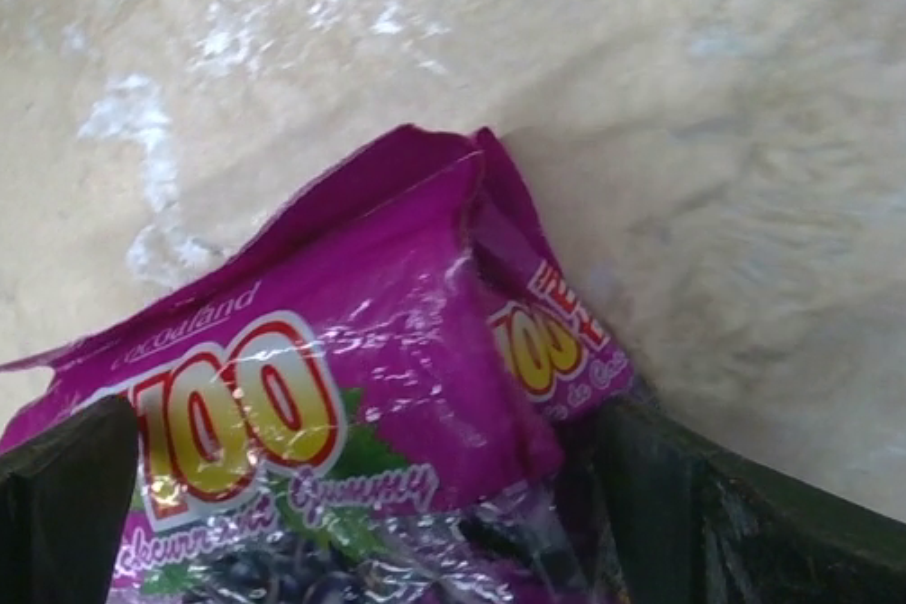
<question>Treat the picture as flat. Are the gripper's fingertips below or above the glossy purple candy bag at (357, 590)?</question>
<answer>In the picture, the gripper's fingertips are above the glossy purple candy bag at (357, 590).</answer>
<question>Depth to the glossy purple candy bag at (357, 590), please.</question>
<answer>5.3 in or so.</answer>
